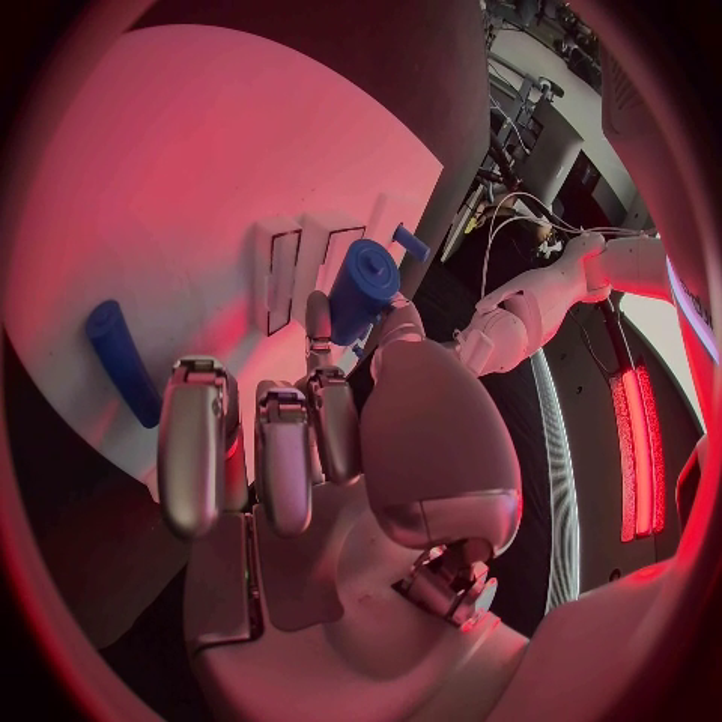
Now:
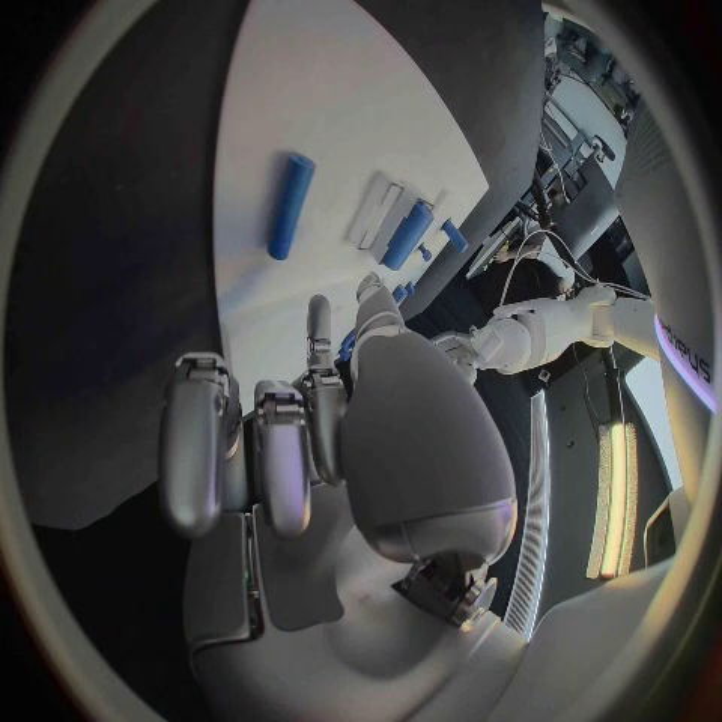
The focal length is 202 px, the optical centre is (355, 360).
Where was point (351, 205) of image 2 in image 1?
[233, 294]
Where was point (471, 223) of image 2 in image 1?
[431, 214]
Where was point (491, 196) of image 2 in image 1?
[448, 175]
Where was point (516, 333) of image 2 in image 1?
[507, 326]
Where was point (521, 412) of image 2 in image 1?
[523, 374]
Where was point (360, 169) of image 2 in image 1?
[217, 246]
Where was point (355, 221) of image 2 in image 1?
[253, 306]
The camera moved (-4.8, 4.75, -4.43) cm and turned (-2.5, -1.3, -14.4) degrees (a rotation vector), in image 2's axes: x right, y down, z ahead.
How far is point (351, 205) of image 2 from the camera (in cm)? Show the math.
Match in image 1: (233, 294)
Lens distortion: too large to triangulate
Estimated depth ≈ 13.4 cm
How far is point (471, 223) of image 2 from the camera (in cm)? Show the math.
Match in image 1: (431, 214)
Lens distortion: too large to triangulate
Estimated depth ≈ 34.5 cm
